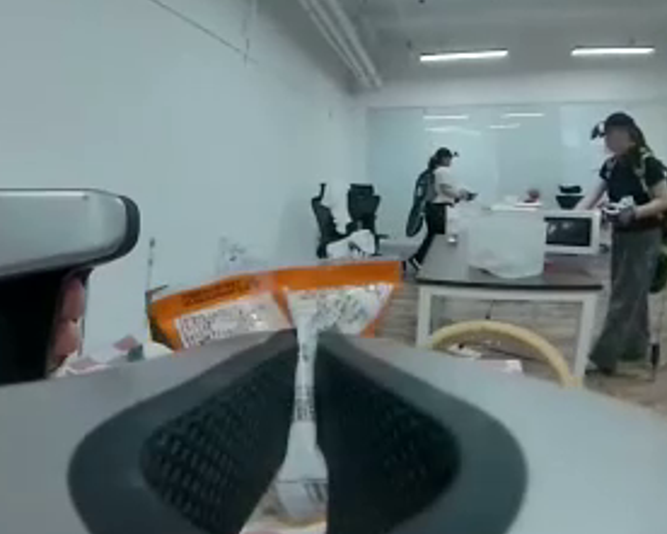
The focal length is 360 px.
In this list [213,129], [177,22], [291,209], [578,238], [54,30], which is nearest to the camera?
[54,30]

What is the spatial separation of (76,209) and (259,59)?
2.789m

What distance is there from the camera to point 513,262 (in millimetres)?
1592

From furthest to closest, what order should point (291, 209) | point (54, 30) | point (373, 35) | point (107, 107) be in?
point (373, 35) > point (291, 209) > point (107, 107) > point (54, 30)

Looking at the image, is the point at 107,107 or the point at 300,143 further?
the point at 300,143

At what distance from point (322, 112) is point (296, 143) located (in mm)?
848

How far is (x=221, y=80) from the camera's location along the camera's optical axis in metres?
2.004

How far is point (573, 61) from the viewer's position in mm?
4012

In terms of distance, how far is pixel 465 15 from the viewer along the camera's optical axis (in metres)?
3.910

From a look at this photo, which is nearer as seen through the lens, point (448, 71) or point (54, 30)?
point (54, 30)

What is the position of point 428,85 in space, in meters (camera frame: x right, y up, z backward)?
(1.463, 2.586, -4.811)

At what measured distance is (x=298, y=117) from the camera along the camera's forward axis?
10.590 ft

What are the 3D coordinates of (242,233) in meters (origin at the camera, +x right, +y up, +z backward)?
(-0.643, 0.223, -2.568)

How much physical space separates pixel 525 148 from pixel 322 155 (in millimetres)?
2914

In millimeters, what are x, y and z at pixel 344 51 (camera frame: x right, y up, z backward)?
(144, 2324, -3500)

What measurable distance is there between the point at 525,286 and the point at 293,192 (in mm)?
2341

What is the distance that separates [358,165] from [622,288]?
13.204ft

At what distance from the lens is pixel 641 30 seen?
345.4 centimetres

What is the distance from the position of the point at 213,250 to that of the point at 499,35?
4878mm

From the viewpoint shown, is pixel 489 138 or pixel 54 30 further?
pixel 489 138

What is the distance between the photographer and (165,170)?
172.0 cm

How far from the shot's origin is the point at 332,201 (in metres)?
3.386

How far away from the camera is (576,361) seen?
1438 millimetres
